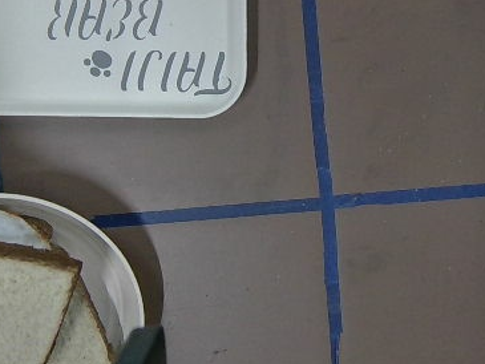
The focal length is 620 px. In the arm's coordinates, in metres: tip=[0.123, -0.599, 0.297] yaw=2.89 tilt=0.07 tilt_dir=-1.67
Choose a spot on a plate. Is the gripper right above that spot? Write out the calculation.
Plate: pixel (108, 274)
Going straight down, the gripper lands at: (327, 176)
Offset right in the picture ≈ -0.168 m
Offset up in the picture ≈ -0.072 m
Picture right, in the arm's axes = (cos(yaw), sin(yaw)) = (cos(2.89), sin(2.89)) = (-0.969, 0.249)
Picture up, in the arm's axes = (-sin(yaw), cos(yaw)) = (-0.249, -0.969)
Move = offset right × picture right + offset up × picture up = -0.168 × (-0.969, 0.249) + (-0.072) × (-0.249, -0.969) = (0.181, 0.028) m
Goal = tip + move = (0.123, -0.599) + (0.181, 0.028) = (0.304, -0.571) m
Length of the move = √(0.181² + 0.028²) = 0.183 m
Lined up (within 0.02 m)? 0.183 ≥ 0.02, so no
